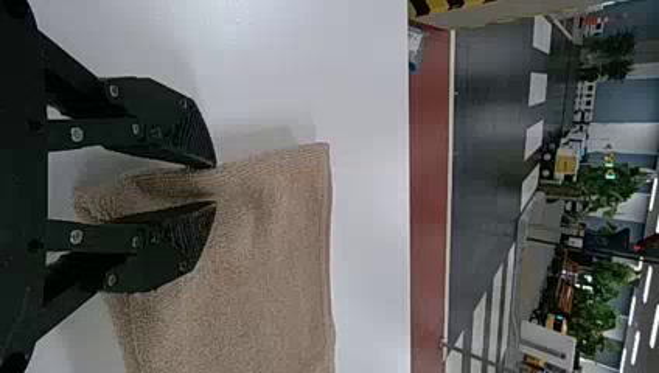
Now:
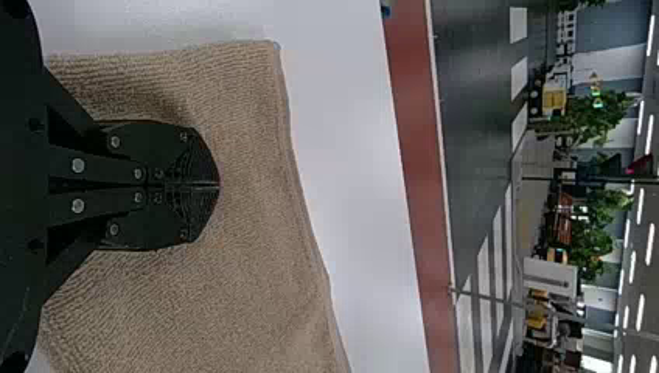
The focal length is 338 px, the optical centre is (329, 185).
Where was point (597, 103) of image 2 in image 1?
[609, 174]
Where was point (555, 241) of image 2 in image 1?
[556, 308]
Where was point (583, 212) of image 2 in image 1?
[588, 281]
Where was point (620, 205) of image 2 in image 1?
[627, 280]
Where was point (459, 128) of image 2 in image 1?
[469, 181]
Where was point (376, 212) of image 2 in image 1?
[382, 275]
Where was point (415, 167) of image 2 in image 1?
[422, 215]
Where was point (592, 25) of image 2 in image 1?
[611, 99]
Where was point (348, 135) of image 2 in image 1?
[367, 208]
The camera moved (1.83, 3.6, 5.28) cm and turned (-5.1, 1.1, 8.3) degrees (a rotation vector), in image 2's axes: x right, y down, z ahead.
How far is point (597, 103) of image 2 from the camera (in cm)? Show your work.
Same point in image 1: (609, 174)
Lens distortion: small
With the camera's turn undone = (609, 174) rotated by (5.1, -1.1, -8.3) degrees = (595, 104)
Shift in x = 595 − 597 = -2 px, too small to triangulate
Estimated depth ≈ 735.1 cm
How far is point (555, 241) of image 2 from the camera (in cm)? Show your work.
Same point in image 1: (556, 308)
Lens distortion: small
With the camera's turn undone = (556, 308) rotated by (5.1, -1.1, -8.3) degrees = (554, 242)
Shift in x = 554 − 555 = -1 px, too small to triangulate
Estimated depth ≈ 938.0 cm
